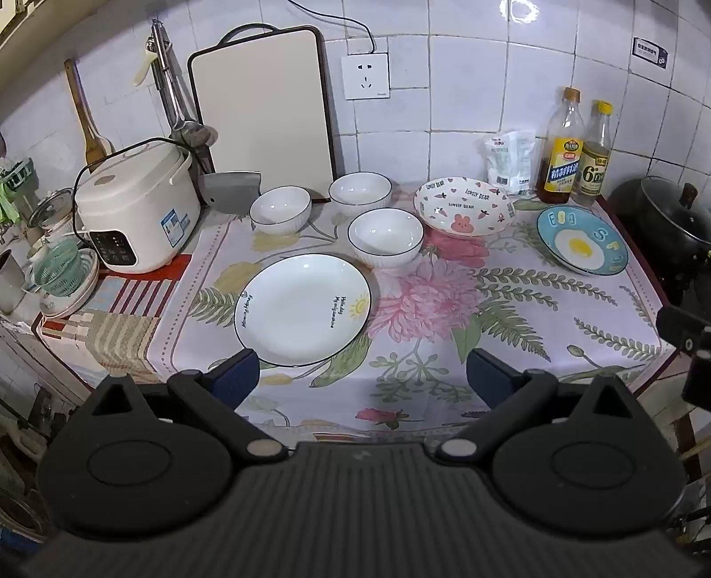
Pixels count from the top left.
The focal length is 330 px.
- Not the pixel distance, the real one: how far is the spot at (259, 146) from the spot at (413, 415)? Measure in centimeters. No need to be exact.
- 58cm.
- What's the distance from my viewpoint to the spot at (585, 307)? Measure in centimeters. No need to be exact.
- 45cm.
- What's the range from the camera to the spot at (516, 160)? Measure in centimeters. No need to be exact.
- 60cm.
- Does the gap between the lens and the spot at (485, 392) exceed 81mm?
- Yes.
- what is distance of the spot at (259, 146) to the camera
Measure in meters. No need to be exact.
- 0.62m.
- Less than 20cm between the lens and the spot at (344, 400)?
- No.
